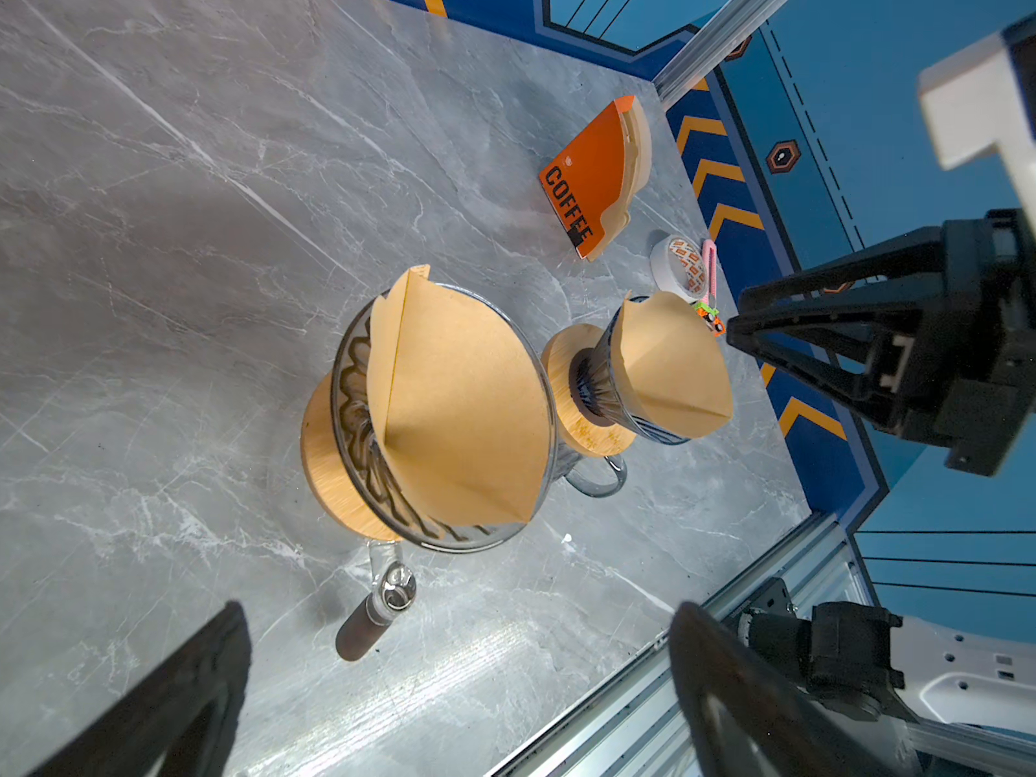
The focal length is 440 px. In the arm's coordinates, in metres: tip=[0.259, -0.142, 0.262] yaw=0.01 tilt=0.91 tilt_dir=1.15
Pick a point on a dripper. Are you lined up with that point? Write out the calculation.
Dripper: at (600, 380)
Where the gripper would land, going straight down: (284, 570)
Error right in the image: about 0.163 m
Error up in the image: about 0.110 m
Image right, in the arm's axes = (cos(yaw), sin(yaw)) = (cos(0.01), sin(0.01)) = (1.000, 0.010)
Image up, in the arm's axes = (-sin(yaw), cos(yaw)) = (-0.010, 1.000)
Move = error right * image right + error up * image up = 0.163 * (1.000, 0.010) + 0.110 * (-0.010, 1.000) = (0.162, 0.112) m
New position = tip + move = (0.259, -0.142) + (0.162, 0.112) = (0.421, -0.030) m
Length of the move = sqrt(0.162^2 + 0.112^2) = 0.197 m
Lined up (within 0.02 m)? 0.197 >= 0.02, so no
